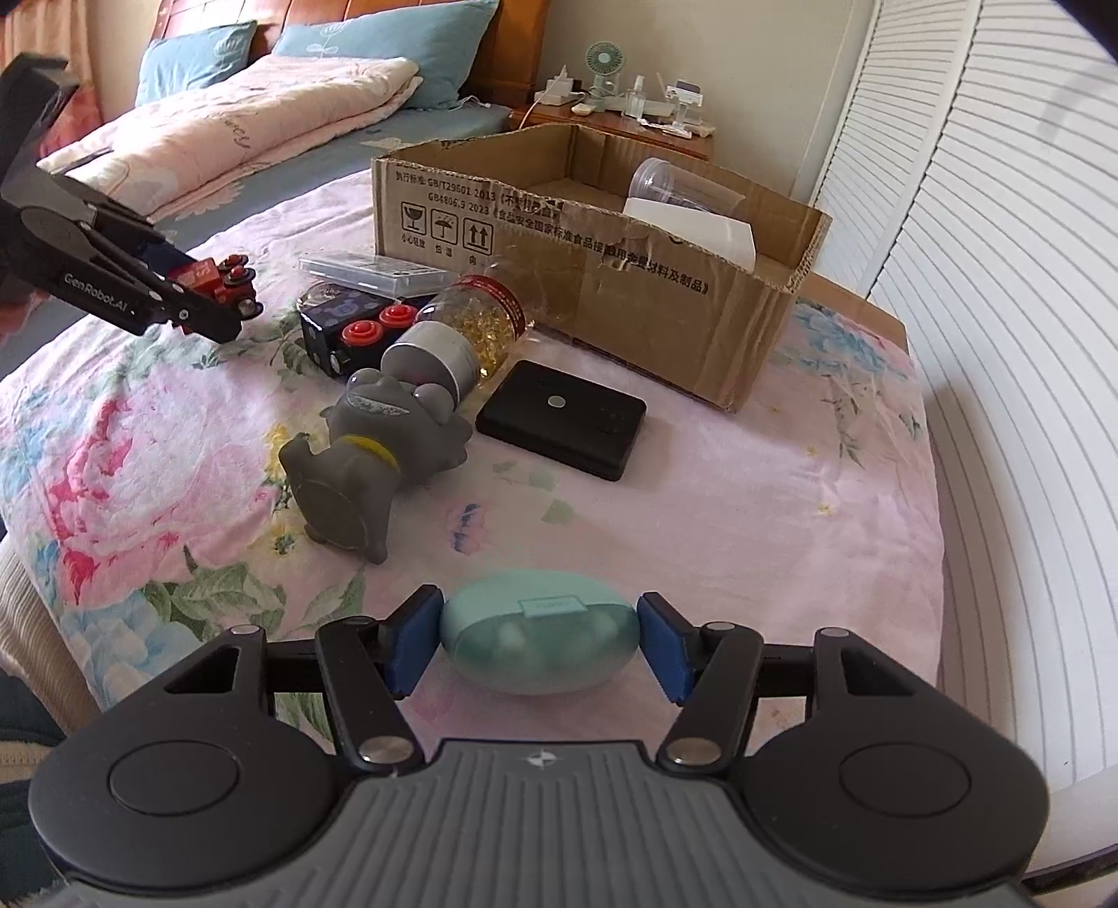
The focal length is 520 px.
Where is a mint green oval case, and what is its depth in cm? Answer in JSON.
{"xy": [518, 632], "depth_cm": 11.2}
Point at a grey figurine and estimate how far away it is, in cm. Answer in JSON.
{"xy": [393, 433], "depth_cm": 17.6}
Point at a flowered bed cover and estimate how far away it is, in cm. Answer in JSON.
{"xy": [789, 515], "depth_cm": 21.7}
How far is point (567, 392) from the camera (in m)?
0.24
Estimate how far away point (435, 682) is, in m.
0.15
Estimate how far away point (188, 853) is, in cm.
3.3
